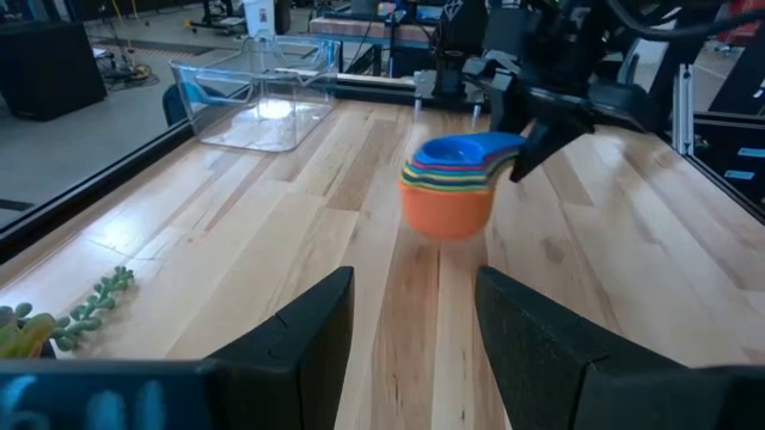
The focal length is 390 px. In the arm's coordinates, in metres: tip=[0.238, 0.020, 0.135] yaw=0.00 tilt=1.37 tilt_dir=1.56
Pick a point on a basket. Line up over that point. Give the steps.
Basket: pixel (256, 96)
Going straight down, the gripper lands: below the picture
Error right in the picture: about -0.170 m
Error up in the picture: about 0.411 m
Picture right, in the arm's axes = (cos(yaw), sin(yaw)) = (cos(0.00), sin(0.00)) = (1.000, 0.000)
Picture up, in the arm's axes = (-sin(yaw), cos(yaw)) = (0.000, 1.000)
Move = error right * picture right + error up * picture up = -0.170 * (1.000, 0.000) + 0.411 * (0.000, 1.000) = (-0.170, 0.411) m
New position = tip + move = (0.238, 0.020) + (-0.170, 0.411) = (0.068, 0.431) m
Length of the move = sqrt((-0.170)^2 + 0.411^2) = 0.445 m
Lined up before the move (within 0.02 m)? 0.445 >= 0.02, so no
